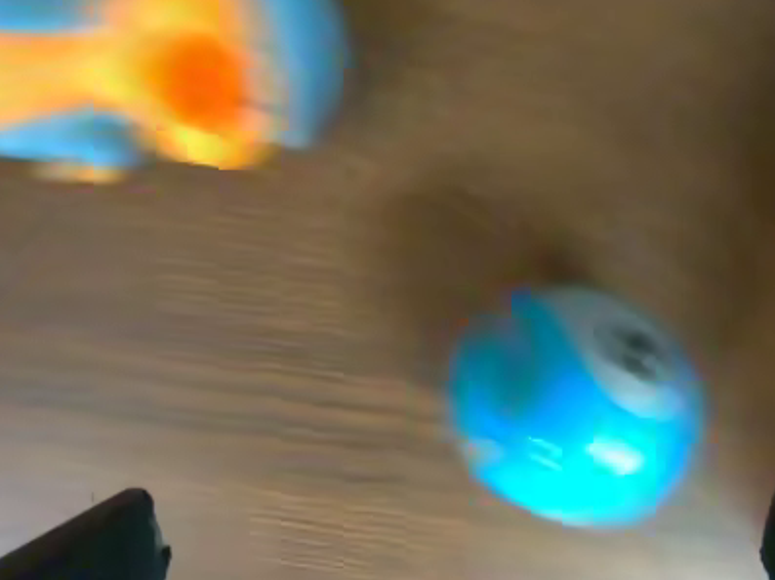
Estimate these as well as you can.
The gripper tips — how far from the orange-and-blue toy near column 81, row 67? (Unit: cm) 12.9 cm.
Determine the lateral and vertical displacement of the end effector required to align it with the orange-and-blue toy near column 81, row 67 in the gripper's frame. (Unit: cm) 8.7 cm to the left / 5.6 cm up.
